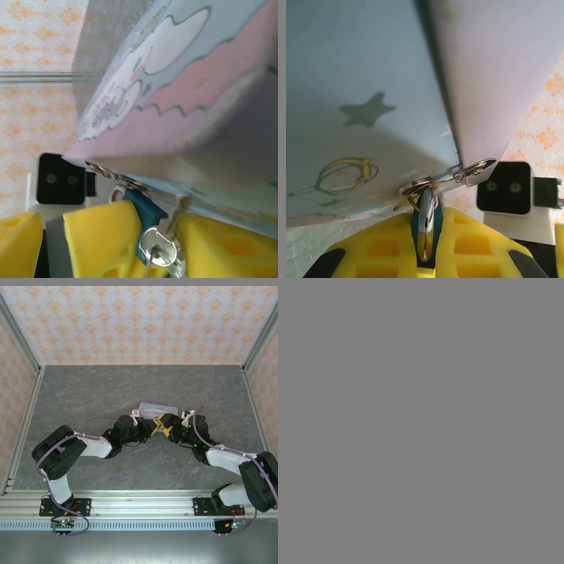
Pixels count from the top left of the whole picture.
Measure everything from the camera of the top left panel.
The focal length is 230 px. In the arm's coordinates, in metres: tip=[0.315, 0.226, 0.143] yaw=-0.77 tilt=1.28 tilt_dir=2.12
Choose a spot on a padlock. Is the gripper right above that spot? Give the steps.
Padlock: at (147, 215)
Spot straight below the gripper: (135, 217)
Gap right in the picture ≈ 0.001 m
Gap up in the picture ≈ 0.001 m
Picture right, in the arm's axes = (cos(yaw), sin(yaw)) = (cos(-0.77), sin(-0.77)) = (0.718, -0.696)
Picture up, in the arm's axes = (-sin(yaw), cos(yaw)) = (0.696, 0.718)
Move = gap right * picture right + gap up * picture up = 0.001 * (0.718, -0.696) + 0.001 * (0.696, 0.718) = (0.001, 0.000) m
Target = tip + move = (0.315, 0.226) + (0.001, 0.000) = (0.316, 0.226) m
Distance to move = sqrt(0.001^2 + 0.000^2) = 0.001 m
Lined up (within 0.02 m)? 0.001 < 0.02, so yes
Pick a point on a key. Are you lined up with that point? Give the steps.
Key: at (158, 244)
Spot straight below the gripper: (135, 217)
Gap right in the picture ≈ 0.009 m
Gap up in the picture ≈ -0.008 m
Picture right, in the arm's axes = (cos(yaw), sin(yaw)) = (cos(-0.77), sin(-0.77)) = (0.718, -0.696)
Picture up, in the arm's axes = (-sin(yaw), cos(yaw)) = (0.696, 0.718)
Move = gap right * picture right + gap up * picture up = 0.009 * (0.718, -0.696) + (-0.008) * (0.696, 0.718) = (0.001, -0.012) m
Target = tip + move = (0.315, 0.226) + (0.001, -0.012) = (0.316, 0.214) m
Distance to move = sqrt(0.001^2 + (-0.012)^2) = 0.012 m
Lined up (within 0.02 m)? 0.012 < 0.02, so yes
